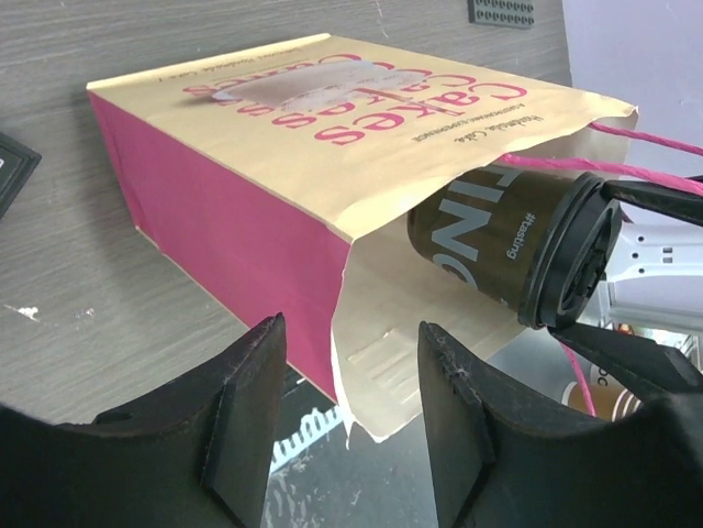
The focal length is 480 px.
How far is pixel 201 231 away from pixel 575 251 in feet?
0.621

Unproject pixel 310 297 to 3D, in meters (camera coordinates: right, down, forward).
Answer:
(-0.016, 0.013, 0.182)

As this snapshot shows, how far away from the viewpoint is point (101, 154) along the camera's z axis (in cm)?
35.7

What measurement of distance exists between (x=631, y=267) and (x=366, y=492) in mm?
382

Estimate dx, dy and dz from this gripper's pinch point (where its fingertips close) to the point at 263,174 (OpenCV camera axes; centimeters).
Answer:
(-3.4, -5.4, 3.8)

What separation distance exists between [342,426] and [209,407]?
460 millimetres

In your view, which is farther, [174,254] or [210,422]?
[174,254]

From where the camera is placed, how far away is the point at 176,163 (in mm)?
245

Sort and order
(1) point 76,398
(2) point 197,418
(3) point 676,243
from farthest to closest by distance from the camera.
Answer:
(3) point 676,243 → (1) point 76,398 → (2) point 197,418

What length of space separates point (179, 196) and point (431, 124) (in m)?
0.140

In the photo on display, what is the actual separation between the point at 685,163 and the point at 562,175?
62.2 centimetres

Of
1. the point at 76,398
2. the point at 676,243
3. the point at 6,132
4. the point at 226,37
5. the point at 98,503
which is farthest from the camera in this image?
the point at 676,243

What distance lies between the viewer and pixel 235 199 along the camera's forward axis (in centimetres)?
20.2

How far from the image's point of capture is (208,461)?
0.235 ft

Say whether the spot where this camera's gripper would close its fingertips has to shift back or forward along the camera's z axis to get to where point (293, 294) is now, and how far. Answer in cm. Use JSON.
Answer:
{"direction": "forward", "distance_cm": 4.2}

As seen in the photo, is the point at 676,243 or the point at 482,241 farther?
the point at 676,243

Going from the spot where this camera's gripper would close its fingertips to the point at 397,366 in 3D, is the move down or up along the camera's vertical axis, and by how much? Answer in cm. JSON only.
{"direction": "down", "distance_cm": 3.8}

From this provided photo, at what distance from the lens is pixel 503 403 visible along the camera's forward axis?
7.7cm

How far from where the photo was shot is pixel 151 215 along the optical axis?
1.060 feet

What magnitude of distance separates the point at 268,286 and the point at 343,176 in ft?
0.200

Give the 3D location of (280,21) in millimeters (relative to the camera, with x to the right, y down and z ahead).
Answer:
(-65, -223, 436)

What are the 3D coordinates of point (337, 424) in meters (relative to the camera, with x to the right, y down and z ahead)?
(-0.015, 0.172, 0.509)

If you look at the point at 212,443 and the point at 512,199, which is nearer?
the point at 212,443

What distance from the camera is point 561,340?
10.07 inches

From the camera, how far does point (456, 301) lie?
0.307 metres

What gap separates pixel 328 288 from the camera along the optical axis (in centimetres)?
16.8

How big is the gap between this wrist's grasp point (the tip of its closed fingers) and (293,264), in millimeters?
43
